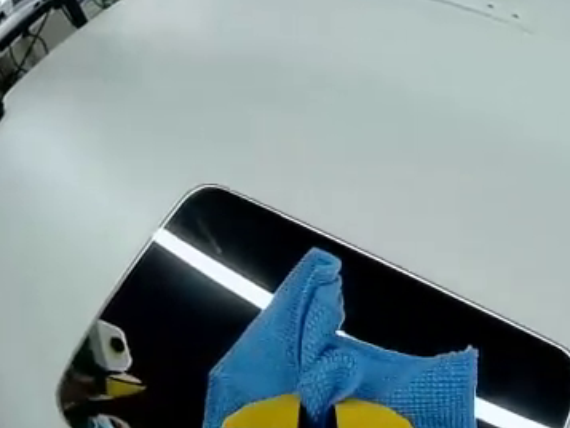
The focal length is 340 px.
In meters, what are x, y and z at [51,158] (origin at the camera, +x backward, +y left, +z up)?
(-0.259, 0.220, 0.057)

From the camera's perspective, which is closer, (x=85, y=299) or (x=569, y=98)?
(x=85, y=299)

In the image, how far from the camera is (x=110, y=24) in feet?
1.527

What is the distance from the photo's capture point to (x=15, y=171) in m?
0.270

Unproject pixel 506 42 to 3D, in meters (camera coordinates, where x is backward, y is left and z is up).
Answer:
(-0.259, -0.225, 0.186)

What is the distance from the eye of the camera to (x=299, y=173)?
0.191m

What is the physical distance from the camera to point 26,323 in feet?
0.548

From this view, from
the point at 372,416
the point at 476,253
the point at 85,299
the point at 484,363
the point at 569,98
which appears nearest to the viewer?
the point at 372,416

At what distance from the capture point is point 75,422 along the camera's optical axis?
126 mm

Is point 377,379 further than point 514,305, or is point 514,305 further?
point 514,305

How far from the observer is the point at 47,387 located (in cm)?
14.1

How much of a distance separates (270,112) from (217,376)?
171 mm

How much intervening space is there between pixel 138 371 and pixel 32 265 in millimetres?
132

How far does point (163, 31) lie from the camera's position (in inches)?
14.48

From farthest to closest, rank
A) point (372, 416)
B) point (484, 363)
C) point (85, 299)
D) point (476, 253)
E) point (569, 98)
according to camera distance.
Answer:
1. point (569, 98)
2. point (85, 299)
3. point (476, 253)
4. point (484, 363)
5. point (372, 416)

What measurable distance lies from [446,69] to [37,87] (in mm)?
554

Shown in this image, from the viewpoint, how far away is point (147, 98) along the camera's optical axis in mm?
272

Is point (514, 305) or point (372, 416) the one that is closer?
point (372, 416)

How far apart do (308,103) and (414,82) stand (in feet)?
0.271

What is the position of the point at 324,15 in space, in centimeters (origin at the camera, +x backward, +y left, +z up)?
(-31.4, -4.0, 21.5)

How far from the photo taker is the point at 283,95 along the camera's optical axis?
23.6cm

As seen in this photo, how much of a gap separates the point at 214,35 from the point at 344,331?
12.74 inches

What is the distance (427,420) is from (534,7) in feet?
1.830
